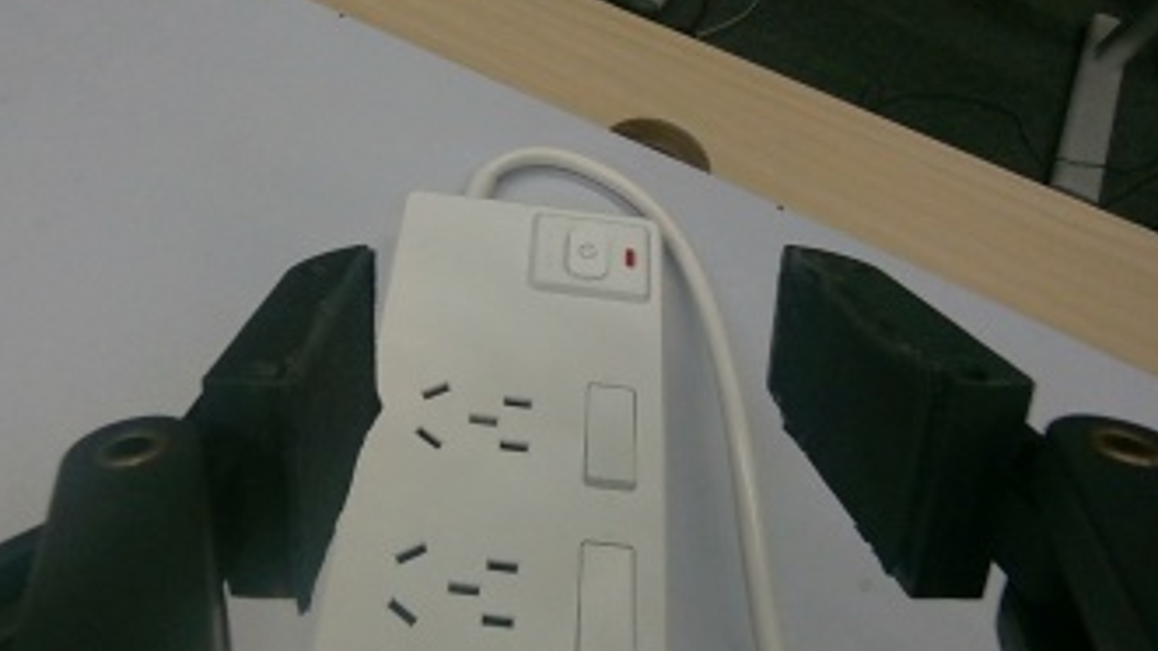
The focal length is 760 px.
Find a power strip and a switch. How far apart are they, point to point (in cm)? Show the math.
Power strip: pixel (495, 575), depth ≈ 18.9 cm
Switch: pixel (606, 400), depth ≈ 21.6 cm
Offset in the image plane ≈ 5.0 cm
Depth offset = 21.6 − 18.9 = 2.7 cm
Straight-line distance = √(offset in the image plane² + depth offset²) = √(5.0² + 2.7²) = 5.7 cm
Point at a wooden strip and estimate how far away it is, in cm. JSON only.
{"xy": [1093, 274], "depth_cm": 31.9}
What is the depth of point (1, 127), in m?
0.283
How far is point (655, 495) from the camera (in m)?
0.203
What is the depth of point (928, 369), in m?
0.070
